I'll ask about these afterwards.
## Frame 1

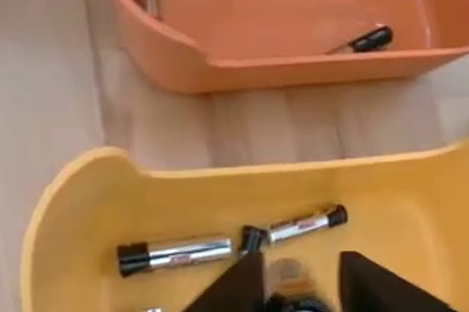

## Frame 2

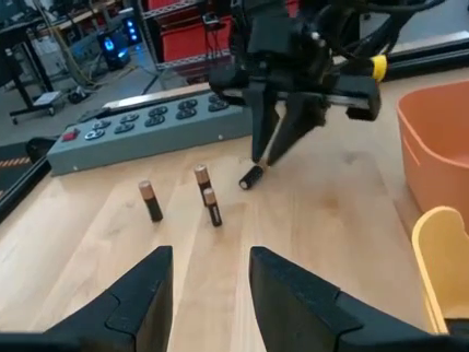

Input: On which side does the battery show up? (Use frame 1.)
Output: left
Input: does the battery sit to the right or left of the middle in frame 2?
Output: left
